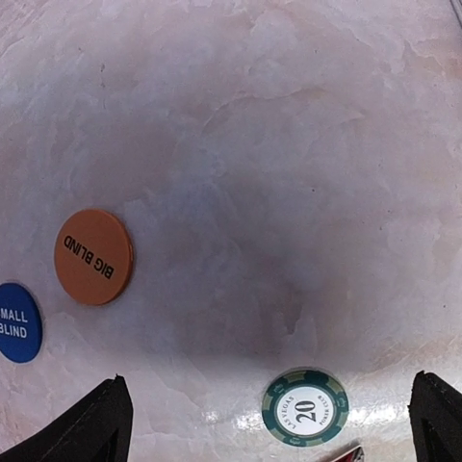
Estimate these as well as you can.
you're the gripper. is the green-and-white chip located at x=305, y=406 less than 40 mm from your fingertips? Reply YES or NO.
NO
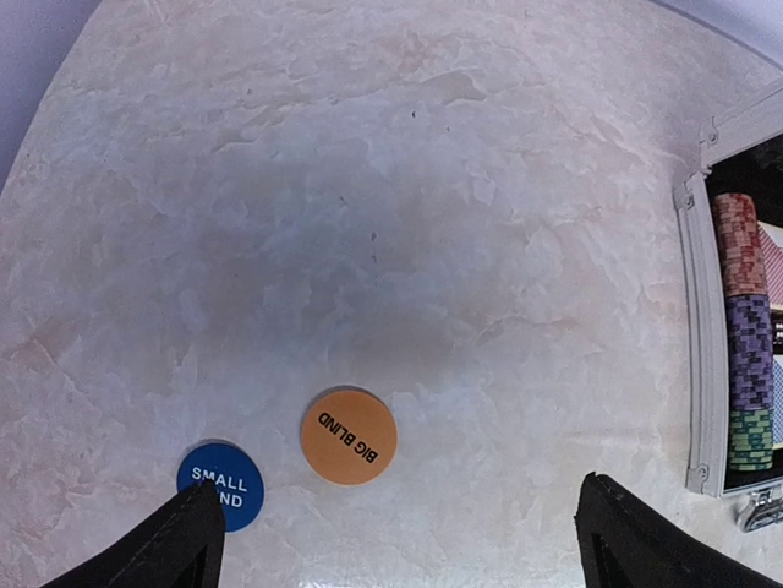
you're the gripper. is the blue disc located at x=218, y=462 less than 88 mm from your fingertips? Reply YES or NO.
NO
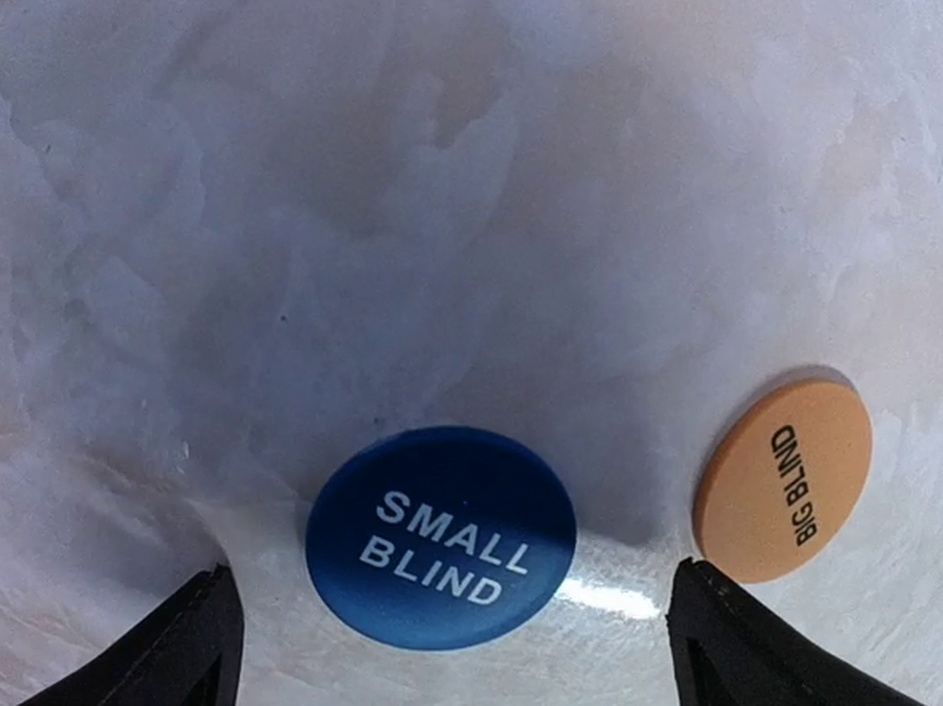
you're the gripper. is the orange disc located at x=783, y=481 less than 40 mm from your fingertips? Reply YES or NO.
NO
